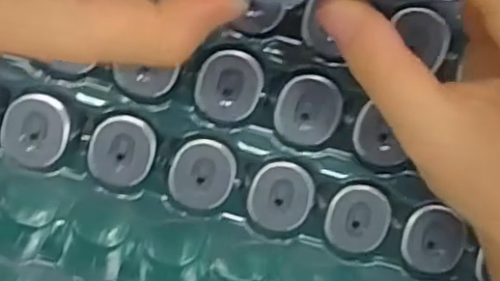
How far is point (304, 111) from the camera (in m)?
0.260
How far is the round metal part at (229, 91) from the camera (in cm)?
25.9
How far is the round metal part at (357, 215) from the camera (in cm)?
27.0
